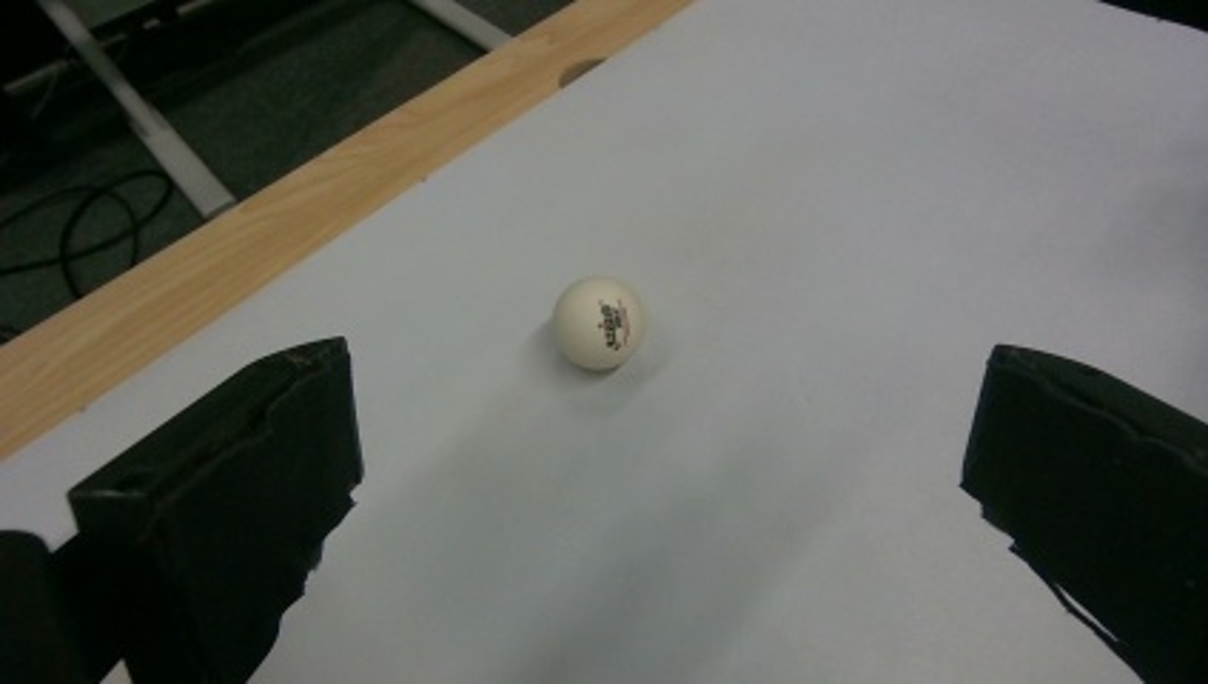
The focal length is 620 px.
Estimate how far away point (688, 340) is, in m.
0.285
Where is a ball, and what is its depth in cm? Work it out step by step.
Position in the image: (599, 326)
Edge pixels: (599, 277), (599, 371)
Size in pixels = 371 − 277 = 94 px
Actual size ≈ 3.9 cm
Depth = focal length × actual size / size in pixels = 620 × 3.9 / 94 = 25.7 cm
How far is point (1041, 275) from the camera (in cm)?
29.3
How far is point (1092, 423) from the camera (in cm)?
6.2
